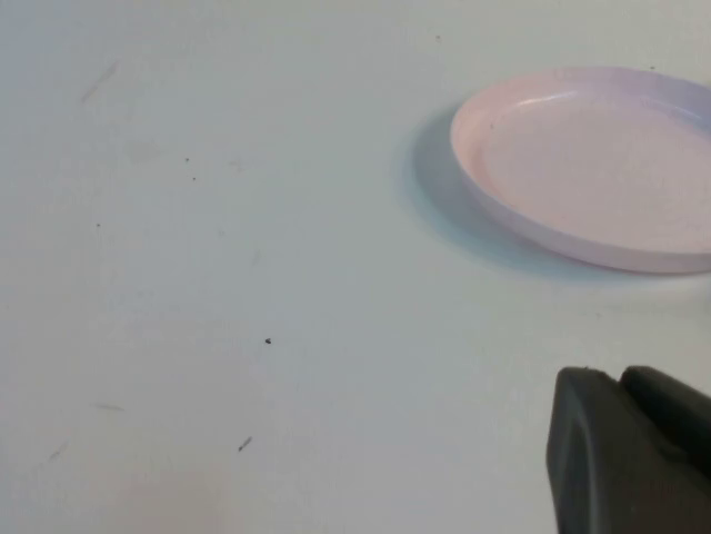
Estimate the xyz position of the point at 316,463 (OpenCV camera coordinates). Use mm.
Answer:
(-13, 69, 247)

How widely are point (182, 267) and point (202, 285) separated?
0.018 meters

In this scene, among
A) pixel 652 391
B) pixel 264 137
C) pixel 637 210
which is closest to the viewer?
pixel 652 391

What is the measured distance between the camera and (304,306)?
307 millimetres

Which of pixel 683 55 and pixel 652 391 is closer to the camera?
pixel 652 391

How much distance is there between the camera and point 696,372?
0.273 m

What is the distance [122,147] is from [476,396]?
270 millimetres

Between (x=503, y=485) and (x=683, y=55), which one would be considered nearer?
(x=503, y=485)

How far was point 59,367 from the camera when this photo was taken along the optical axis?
0.935 ft

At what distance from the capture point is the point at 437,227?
0.346 m

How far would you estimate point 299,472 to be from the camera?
0.804ft

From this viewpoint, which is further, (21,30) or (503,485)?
(21,30)

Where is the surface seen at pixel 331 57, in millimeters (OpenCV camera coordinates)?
(-14, -161, 495)

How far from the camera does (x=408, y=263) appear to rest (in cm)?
32.7

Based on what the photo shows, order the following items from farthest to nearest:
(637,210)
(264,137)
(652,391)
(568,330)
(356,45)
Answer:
(356,45) > (264,137) > (637,210) > (568,330) > (652,391)

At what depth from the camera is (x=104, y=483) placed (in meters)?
0.244

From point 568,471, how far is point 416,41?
457 mm

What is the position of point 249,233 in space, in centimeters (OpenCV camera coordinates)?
(-5.3, -2.2, 34.7)

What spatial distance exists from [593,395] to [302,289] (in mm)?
225

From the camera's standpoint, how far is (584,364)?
27.7 centimetres

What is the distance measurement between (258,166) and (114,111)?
4.80 inches

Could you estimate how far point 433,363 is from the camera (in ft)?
0.920

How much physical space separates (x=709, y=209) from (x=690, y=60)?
182 millimetres
